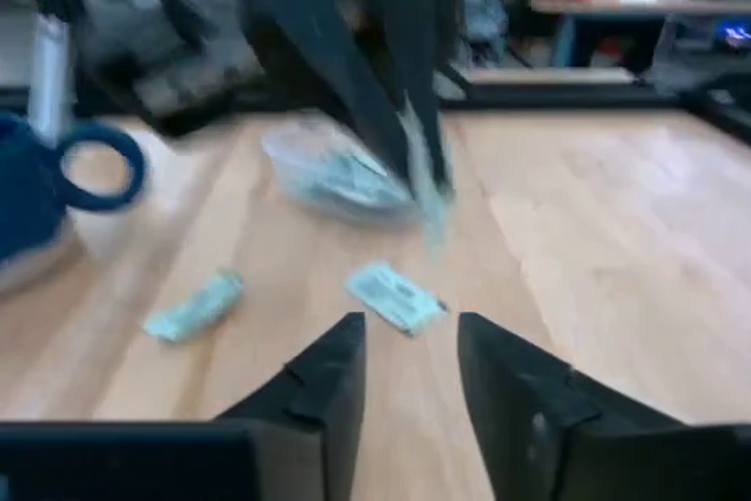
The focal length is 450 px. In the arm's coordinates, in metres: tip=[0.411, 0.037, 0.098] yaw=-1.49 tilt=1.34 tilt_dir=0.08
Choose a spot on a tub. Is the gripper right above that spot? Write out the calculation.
Tub: at (338, 173)
Where the gripper would land: below the image
Error right in the image ≈ -0.032 m
Error up in the image ≈ 0.246 m
Image right, in the arm's axes = (cos(yaw), sin(yaw)) = (cos(-1.49), sin(-1.49)) = (0.081, -0.997)
Image up, in the arm's axes = (-sin(yaw), cos(yaw)) = (0.997, 0.081)
Move = error right × image right + error up × image up = -0.032 × (0.081, -0.997) + 0.246 × (0.997, 0.081) = (0.243, 0.052) m
New position = tip + move = (0.411, 0.037) + (0.243, 0.052) = (0.654, 0.089) m
Distance to move = √(0.243² + 0.052²) = 0.249 m
Lined up (within 0.02 m)? 0.249 ≥ 0.02, so no
